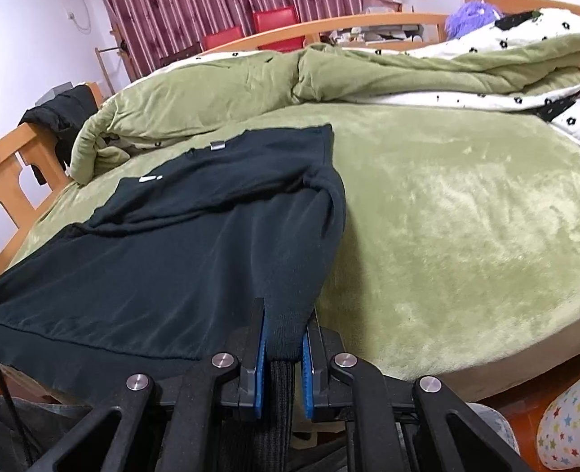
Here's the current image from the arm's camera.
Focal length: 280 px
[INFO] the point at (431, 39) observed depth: 1.096 m.
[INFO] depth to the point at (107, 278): 0.344 m.
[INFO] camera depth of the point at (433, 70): 0.567 m.
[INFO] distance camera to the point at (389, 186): 0.358 m.
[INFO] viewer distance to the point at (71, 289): 0.332 m.
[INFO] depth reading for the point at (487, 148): 0.374 m.
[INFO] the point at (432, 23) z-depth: 0.870 m.
